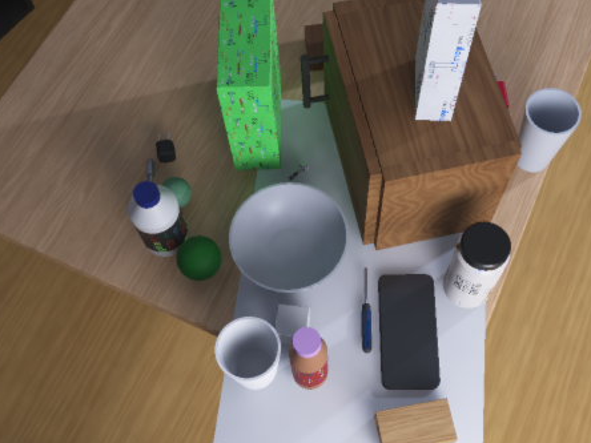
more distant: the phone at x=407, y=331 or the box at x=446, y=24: The phone
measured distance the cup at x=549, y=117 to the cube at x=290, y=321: 433 millimeters
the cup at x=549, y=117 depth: 999 millimeters
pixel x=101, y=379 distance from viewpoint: 1664 millimeters
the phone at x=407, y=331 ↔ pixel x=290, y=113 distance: 357 millimeters
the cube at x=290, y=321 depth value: 921 millimeters
